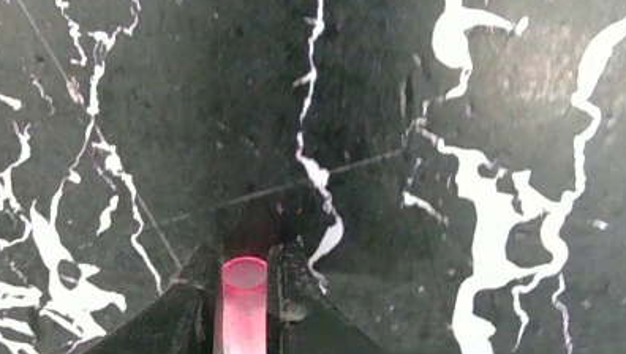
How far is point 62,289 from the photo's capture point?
16.7 cm

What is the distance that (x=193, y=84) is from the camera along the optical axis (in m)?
0.134

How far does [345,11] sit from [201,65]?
3.0 centimetres

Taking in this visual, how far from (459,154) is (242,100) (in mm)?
44

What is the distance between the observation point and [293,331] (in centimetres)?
9.3

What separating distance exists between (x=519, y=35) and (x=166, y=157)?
7.3cm

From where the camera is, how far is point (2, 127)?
14.4 centimetres

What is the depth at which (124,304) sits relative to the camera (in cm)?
16.8

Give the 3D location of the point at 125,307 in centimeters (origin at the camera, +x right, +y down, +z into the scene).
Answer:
(-4.7, 3.2, 16.8)

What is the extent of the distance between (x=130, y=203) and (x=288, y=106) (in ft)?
0.144

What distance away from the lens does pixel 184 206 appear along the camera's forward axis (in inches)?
5.89

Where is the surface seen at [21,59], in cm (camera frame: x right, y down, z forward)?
(-5.9, -2.4, 13.5)

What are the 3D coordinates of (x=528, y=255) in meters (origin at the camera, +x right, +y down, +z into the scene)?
(0.045, 0.016, 0.146)

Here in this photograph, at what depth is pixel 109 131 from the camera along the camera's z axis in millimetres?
142

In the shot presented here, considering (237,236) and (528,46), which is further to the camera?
(237,236)

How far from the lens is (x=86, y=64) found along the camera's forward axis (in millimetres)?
134

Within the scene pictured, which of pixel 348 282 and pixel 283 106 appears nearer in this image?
pixel 283 106

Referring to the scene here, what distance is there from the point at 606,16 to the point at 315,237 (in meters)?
0.071

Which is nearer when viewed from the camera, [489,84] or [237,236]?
[489,84]

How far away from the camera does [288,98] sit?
5.25 inches

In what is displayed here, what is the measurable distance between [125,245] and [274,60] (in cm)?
5.9
